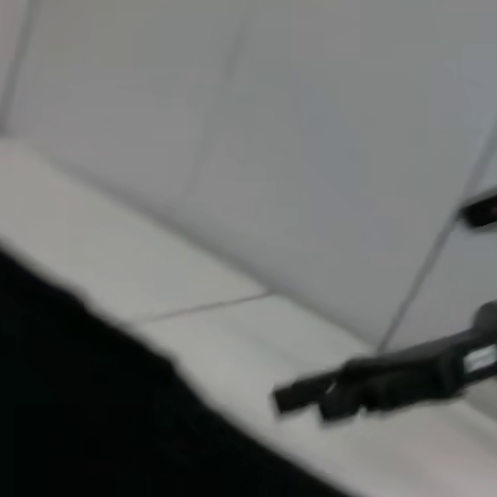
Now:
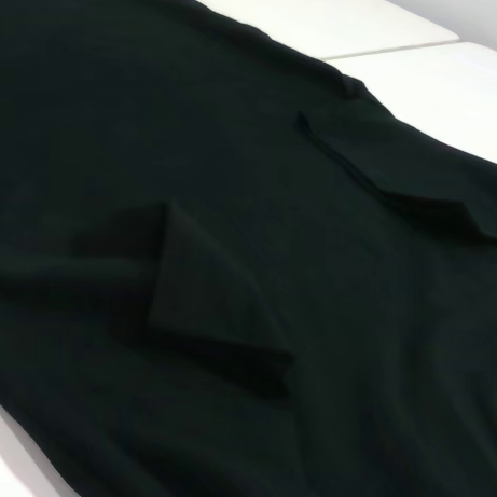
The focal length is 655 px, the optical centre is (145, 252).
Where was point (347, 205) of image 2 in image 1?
out of view
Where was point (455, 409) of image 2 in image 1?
out of view
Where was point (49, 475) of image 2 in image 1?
out of view
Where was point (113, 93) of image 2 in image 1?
out of view
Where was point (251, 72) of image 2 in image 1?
[58, 343]
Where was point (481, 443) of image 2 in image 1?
out of view
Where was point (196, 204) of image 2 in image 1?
out of view
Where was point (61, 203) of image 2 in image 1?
out of view
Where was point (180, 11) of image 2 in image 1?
out of view
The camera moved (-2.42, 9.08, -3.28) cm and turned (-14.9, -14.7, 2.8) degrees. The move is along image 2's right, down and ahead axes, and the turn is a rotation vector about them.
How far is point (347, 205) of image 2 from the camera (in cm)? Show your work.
Match in image 1: out of view, so can't triangulate
Depth: about 43.4 cm
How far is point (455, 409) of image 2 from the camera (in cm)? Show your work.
Match in image 1: out of view, so can't triangulate
Depth: about 30.2 cm
